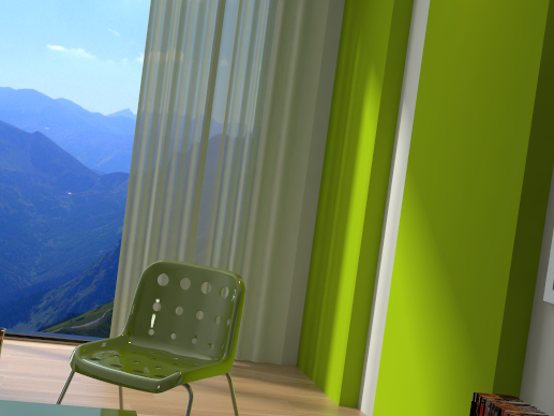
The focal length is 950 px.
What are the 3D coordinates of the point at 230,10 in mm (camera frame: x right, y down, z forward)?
(-263, -1121, 5390)

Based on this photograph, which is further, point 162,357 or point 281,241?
point 281,241

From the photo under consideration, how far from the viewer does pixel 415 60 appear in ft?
15.4

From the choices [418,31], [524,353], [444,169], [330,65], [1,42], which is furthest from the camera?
[1,42]

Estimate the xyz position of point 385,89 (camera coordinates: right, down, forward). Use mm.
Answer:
(541, -595, 4824)

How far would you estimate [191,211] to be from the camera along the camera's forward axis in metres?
5.40

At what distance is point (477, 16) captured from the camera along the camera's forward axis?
3.81 metres

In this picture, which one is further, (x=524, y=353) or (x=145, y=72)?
(x=145, y=72)

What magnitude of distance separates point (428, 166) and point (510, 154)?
29.2 inches

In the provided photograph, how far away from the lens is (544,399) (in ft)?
10.4

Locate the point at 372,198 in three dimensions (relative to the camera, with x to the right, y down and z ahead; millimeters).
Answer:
(480, -46, 4851)

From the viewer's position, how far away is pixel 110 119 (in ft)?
37.6

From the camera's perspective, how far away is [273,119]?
18.0 ft

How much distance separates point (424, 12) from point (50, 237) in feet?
25.3

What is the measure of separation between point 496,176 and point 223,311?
1.11 meters

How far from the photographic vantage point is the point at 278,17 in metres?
5.46

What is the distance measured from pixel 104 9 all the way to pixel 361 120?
278 inches

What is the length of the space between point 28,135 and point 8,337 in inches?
249

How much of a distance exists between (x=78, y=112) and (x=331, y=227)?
6.72 meters

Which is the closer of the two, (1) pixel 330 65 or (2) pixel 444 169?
(2) pixel 444 169

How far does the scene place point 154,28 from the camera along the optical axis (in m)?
5.33

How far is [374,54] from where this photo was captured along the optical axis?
501cm

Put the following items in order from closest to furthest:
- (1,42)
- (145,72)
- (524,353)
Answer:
(524,353) → (145,72) → (1,42)
